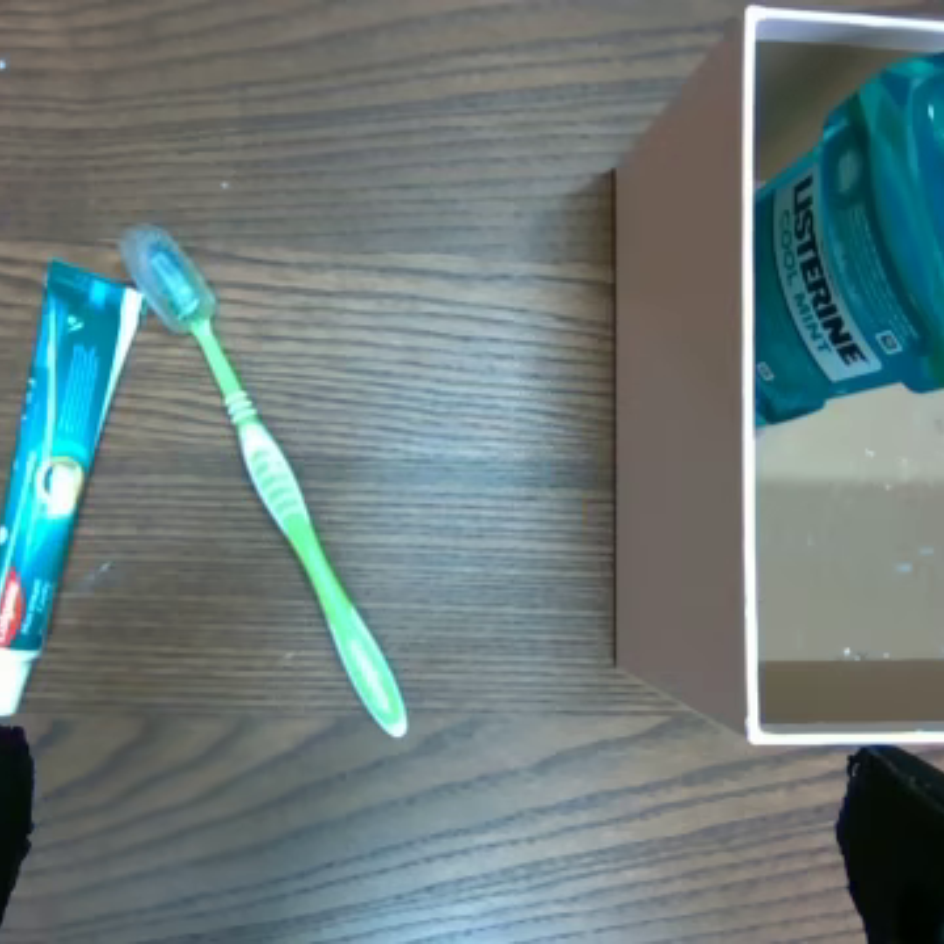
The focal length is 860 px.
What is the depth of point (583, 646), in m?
0.30
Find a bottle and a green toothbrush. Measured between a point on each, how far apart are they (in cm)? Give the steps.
Bottle: pixel (929, 218), depth ≈ 18.7 cm
Green toothbrush: pixel (163, 274), depth ≈ 27.1 cm
Difference in the image plane ≈ 19.6 cm
Depth difference = 27.1 - 18.7 = 8.4 cm
Total distance = sqrt(difference in the image plane^2 + depth difference^2) = sqrt(19.6^2 + 8.4^2) = 21.3 cm
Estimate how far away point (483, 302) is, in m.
0.31
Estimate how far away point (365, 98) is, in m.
0.31
